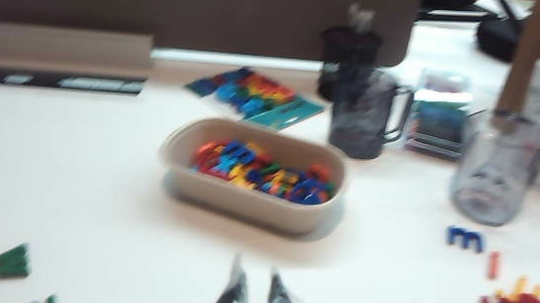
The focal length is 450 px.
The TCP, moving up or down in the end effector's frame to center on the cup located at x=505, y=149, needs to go 18.1cm down.
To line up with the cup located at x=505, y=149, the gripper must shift right.
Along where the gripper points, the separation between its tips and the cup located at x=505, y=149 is 29.0cm.
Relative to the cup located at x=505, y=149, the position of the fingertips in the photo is lower.
